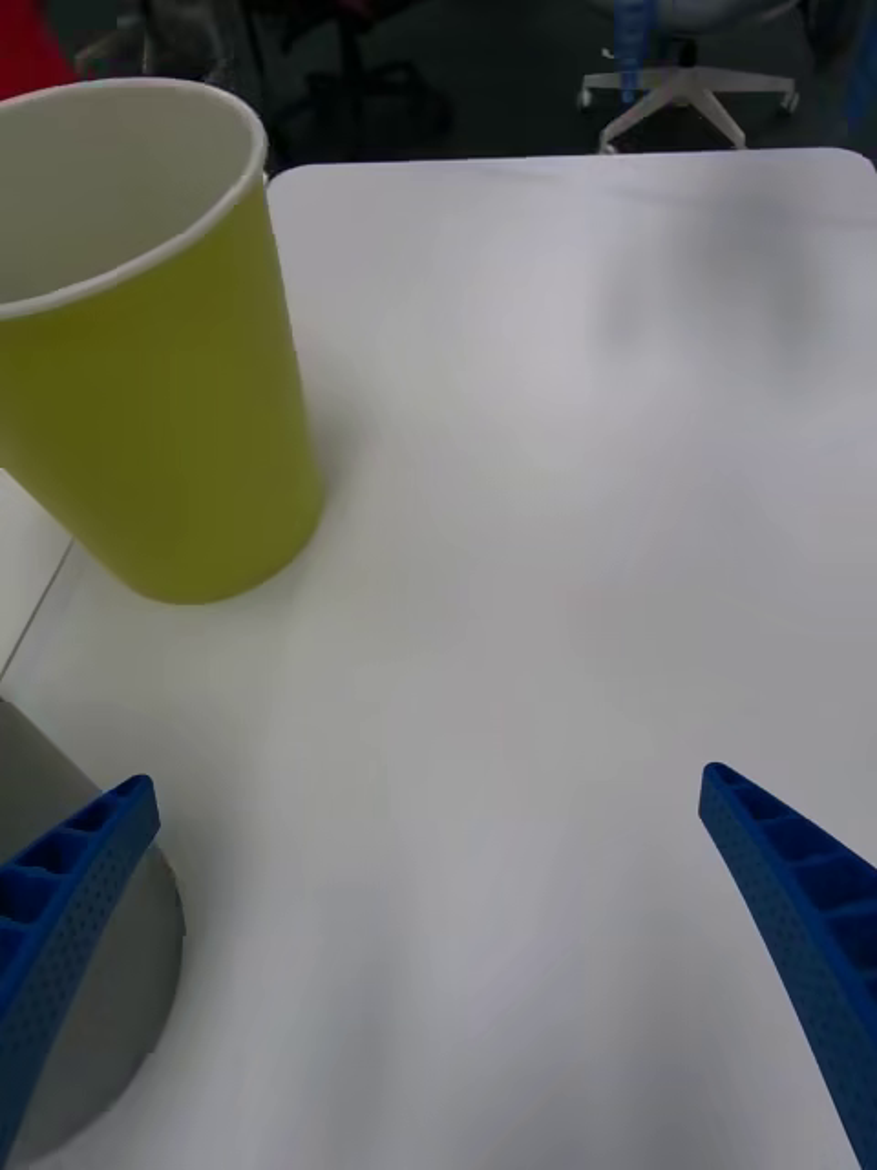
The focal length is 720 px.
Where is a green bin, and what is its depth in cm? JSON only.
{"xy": [163, 403], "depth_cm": 32.3}
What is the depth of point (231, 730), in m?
0.407
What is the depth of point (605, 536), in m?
0.455
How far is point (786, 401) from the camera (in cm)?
50.3
